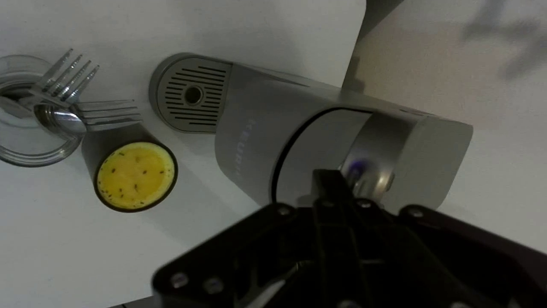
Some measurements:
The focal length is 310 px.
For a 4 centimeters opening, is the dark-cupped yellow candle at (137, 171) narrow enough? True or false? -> false
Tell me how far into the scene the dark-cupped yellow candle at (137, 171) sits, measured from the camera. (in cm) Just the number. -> 35.9
